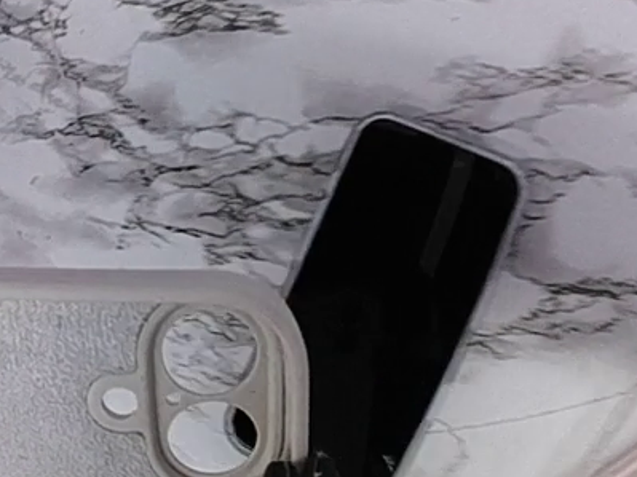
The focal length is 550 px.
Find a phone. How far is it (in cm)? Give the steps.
Pixel: (411, 233)
Edge pixels: (299, 271), (459, 343)
Size in the image = √((459 − 299)² + (343 − 271)²) = 175 px
Actual size ≈ 6.8 cm
Depth = focal length × actual size / size in the image = 550 × 6.8 / 175 = 21.4 cm
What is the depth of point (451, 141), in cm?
21.3
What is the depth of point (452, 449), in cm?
20.1
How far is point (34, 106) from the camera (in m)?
0.267
